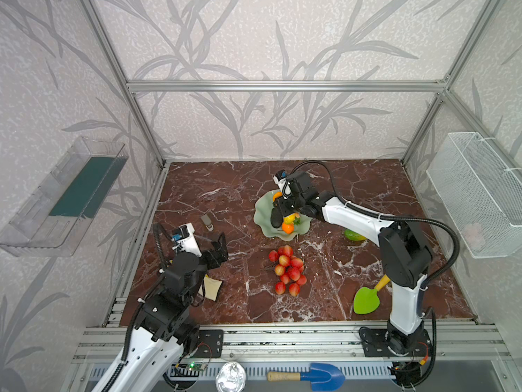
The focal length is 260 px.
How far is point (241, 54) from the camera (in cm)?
90.1
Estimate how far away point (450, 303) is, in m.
0.84
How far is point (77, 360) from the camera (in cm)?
73.9
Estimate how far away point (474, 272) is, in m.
0.87
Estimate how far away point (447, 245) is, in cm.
100.2
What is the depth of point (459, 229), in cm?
77.6
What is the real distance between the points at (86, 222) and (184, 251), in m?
0.25
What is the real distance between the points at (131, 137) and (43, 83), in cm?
40.5
